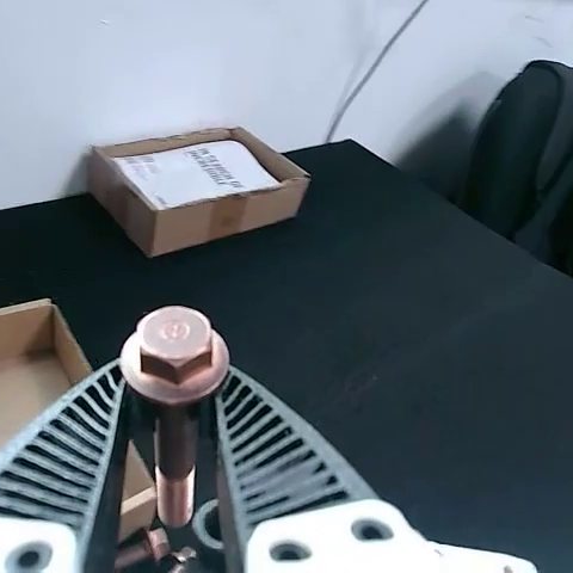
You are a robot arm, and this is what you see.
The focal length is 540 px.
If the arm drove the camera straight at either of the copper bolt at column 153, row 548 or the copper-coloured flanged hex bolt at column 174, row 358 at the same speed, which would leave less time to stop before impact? the copper-coloured flanged hex bolt
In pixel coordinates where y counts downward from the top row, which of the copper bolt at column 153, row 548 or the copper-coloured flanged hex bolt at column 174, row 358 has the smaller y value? the copper-coloured flanged hex bolt
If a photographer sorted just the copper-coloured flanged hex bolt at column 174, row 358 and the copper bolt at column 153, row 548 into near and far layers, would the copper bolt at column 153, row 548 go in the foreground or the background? the background
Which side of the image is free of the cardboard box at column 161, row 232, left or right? right
